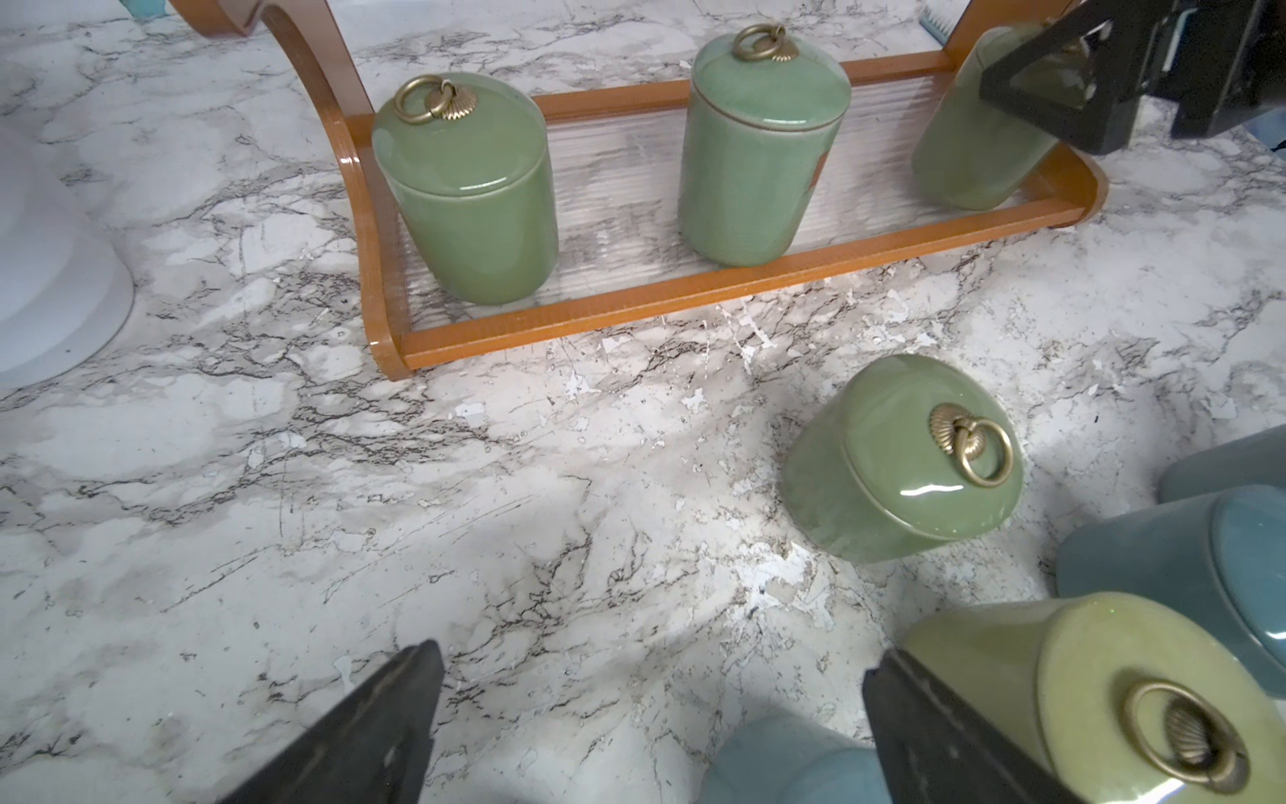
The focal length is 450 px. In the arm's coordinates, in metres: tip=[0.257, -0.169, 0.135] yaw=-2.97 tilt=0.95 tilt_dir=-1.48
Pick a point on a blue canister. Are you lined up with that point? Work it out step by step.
Blue canister: at (1136, 548)
Spot straight below the gripper: (619, 659)
Offset right in the image ≈ 0.232 m
Offset up in the image ≈ 0.042 m
Image right, in the arm's axes = (cos(yaw), sin(yaw)) = (cos(-2.97), sin(-2.97)) = (-0.985, -0.171)
Image up, in the arm's axes = (-sin(yaw), cos(yaw)) = (0.171, -0.985)
Move = offset right × image right + offset up × image up = 0.232 × (-0.985, -0.171) + 0.042 × (0.171, -0.985) = (-0.221, -0.081) m
Goal = tip + move = (0.257, -0.169) + (-0.221, -0.081) = (0.036, -0.250) m
Length of the move = √((-0.221)² + (-0.081)²) = 0.235 m
Lined up (within 0.02 m)? 0.235 ≥ 0.02, so no
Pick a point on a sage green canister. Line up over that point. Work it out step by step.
Sage green canister: at (904, 464)
Spot straight below the gripper: (619, 659)
Offset right in the image ≈ 0.099 m
Offset up in the image ≈ 0.060 m
Image right, in the arm's axes = (cos(yaw), sin(yaw)) = (cos(-2.97), sin(-2.97)) = (-0.985, -0.171)
Image up, in the arm's axes = (-sin(yaw), cos(yaw)) = (0.171, -0.985)
Move = offset right × image right + offset up × image up = 0.099 × (-0.985, -0.171) + 0.060 × (0.171, -0.985) = (-0.087, -0.076) m
Goal = tip + move = (0.257, -0.169) + (-0.087, -0.076) = (0.170, -0.245) m
Length of the move = √((-0.087)² + (-0.076)²) = 0.116 m
Already lined up (within 0.02 m)? 0.116 ≥ 0.02, so no
